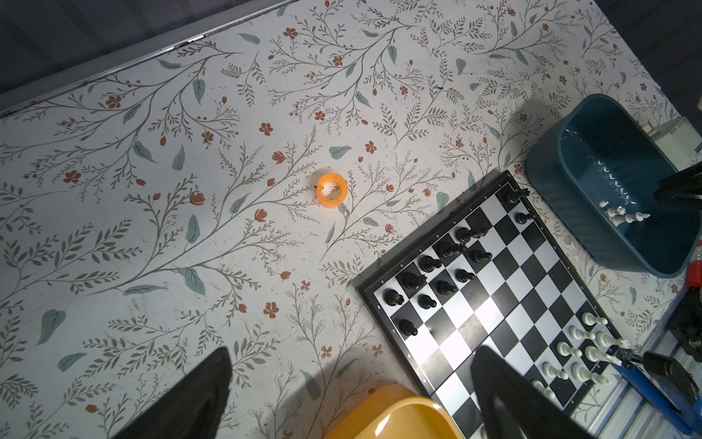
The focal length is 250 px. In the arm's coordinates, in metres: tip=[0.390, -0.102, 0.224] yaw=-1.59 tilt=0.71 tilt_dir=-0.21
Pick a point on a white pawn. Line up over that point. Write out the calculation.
White pawn: at (549, 369)
Going straight down, the gripper lands at: (321, 307)
Gap right in the image ≈ 0.292 m
Gap up in the image ≈ -0.076 m
Image right, in the arm's axes = (cos(yaw), sin(yaw)) = (cos(-1.59), sin(-1.59)) = (-0.019, -1.000)
Image up, in the arm's axes = (-sin(yaw), cos(yaw)) = (1.000, -0.019)
Move = gap right × image right + gap up × image up = 0.292 × (-0.019, -1.000) + (-0.076) × (1.000, -0.019) = (-0.082, -0.291) m
Target = tip + move = (0.390, -0.102) + (-0.082, -0.291) = (0.308, -0.393) m
Distance to move = √((-0.082)² + (-0.291)²) = 0.302 m
Lined up before the move (within 0.02 m)? 0.302 ≥ 0.02, so no
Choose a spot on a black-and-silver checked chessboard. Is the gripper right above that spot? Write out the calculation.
Black-and-silver checked chessboard: at (513, 311)
Going straight down, the gripper lands at: (321, 307)
Gap right in the image ≈ 0.252 m
Gap up in the image ≈ -0.010 m
Image right, in the arm's axes = (cos(yaw), sin(yaw)) = (cos(-1.59), sin(-1.59)) = (-0.019, -1.000)
Image up, in the arm's axes = (-sin(yaw), cos(yaw)) = (1.000, -0.019)
Move = gap right × image right + gap up × image up = 0.252 × (-0.019, -1.000) + (-0.010) × (1.000, -0.019) = (-0.015, -0.252) m
Target = tip + move = (0.390, -0.102) + (-0.015, -0.252) = (0.375, -0.354) m
Distance to move = √((-0.015)² + (-0.252)²) = 0.252 m
Lined up (within 0.02 m)? 0.252 ≥ 0.02, so no
